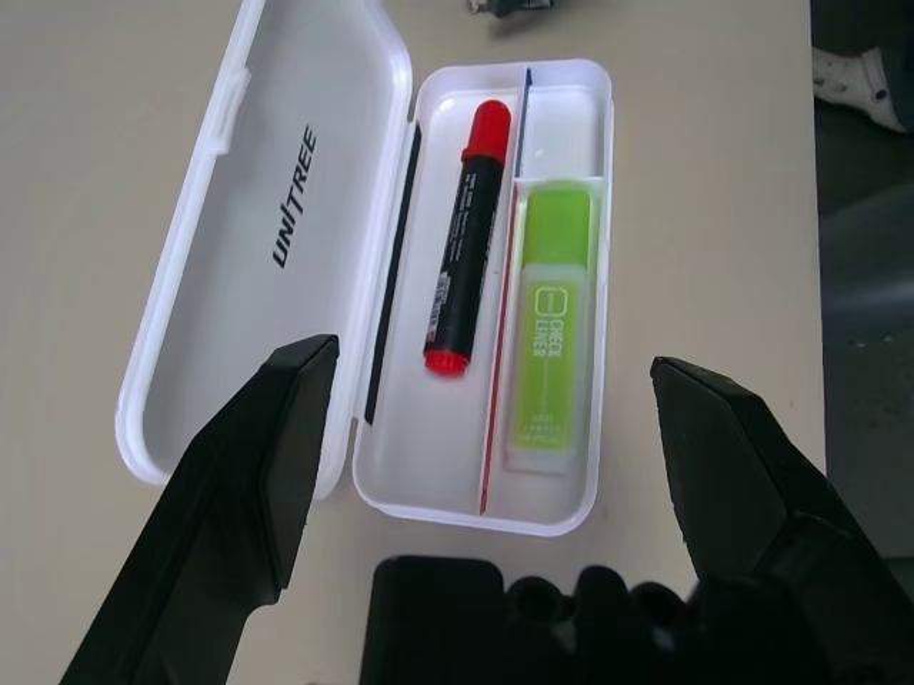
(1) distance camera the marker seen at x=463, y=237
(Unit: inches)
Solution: Roughly 9 inches from the viewpoint.
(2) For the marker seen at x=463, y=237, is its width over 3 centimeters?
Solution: No.
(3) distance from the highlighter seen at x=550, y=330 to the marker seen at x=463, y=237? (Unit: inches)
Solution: They're about 2 inches apart.
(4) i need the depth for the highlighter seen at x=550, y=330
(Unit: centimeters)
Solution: Around 21 centimeters.
